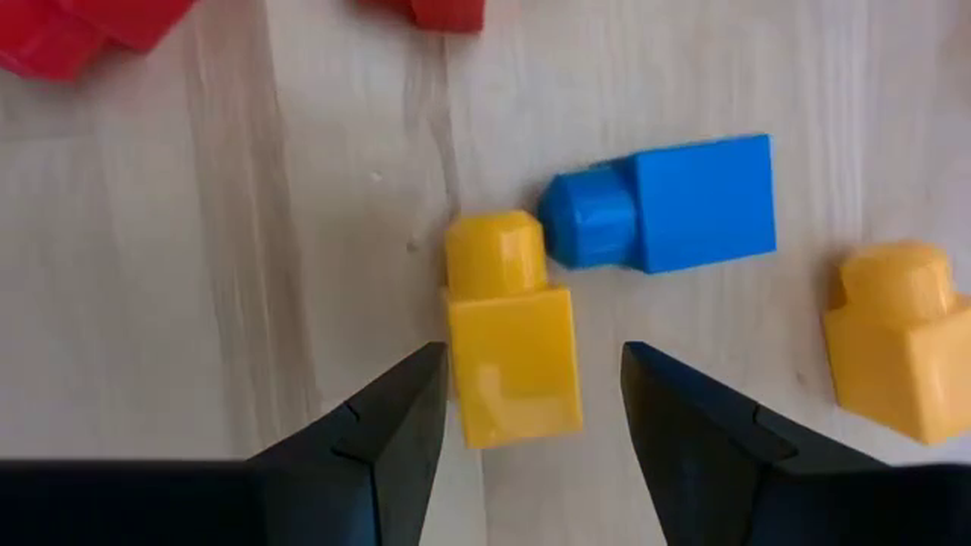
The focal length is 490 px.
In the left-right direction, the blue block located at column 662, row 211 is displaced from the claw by 32 mm to the right.
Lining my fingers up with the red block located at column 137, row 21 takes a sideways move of 93 mm to the left.
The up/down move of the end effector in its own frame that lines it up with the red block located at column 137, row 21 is 71 mm up.
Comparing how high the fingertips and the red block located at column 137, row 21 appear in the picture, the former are lower.
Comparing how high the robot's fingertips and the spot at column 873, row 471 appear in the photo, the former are higher.
